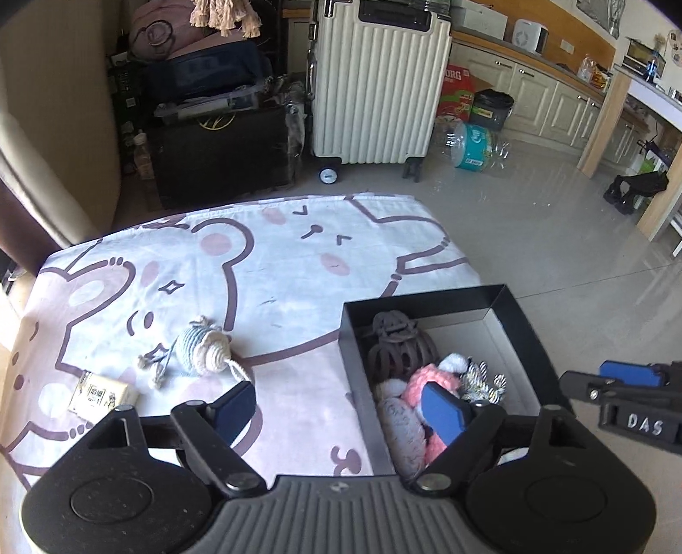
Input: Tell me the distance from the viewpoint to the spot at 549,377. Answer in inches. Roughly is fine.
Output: about 11 in
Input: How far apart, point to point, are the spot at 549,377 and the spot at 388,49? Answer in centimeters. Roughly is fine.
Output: about 78 cm
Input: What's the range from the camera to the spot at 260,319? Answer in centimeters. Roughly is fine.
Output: about 36 cm
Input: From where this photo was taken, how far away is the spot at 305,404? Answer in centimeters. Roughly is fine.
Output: about 30 cm
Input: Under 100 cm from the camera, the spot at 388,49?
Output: yes
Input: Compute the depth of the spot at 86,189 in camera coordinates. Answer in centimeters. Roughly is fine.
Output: about 49 cm
